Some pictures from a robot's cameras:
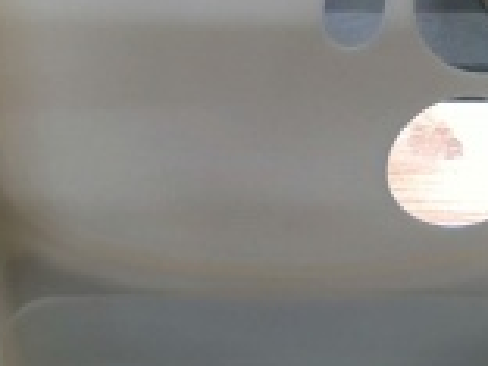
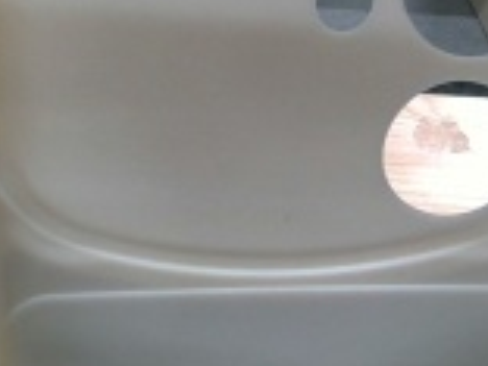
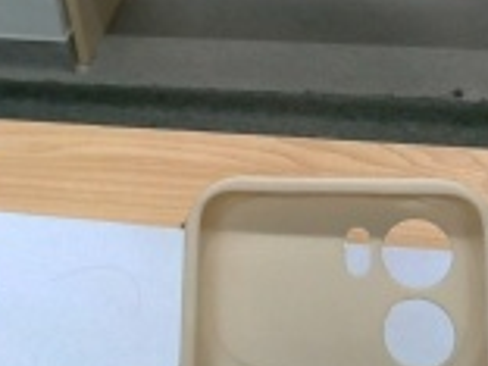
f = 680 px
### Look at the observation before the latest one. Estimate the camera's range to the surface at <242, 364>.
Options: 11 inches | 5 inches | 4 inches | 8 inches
4 inches

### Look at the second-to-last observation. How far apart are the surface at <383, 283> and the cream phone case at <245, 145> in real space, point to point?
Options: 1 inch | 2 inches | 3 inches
1 inch

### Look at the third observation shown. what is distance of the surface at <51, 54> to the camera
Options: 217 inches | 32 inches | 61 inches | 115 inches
61 inches

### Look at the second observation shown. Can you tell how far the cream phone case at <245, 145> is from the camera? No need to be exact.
3 inches

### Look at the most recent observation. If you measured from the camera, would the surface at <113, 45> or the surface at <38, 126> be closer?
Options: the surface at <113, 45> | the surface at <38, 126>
the surface at <38, 126>

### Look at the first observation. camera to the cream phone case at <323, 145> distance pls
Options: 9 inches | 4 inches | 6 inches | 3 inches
3 inches

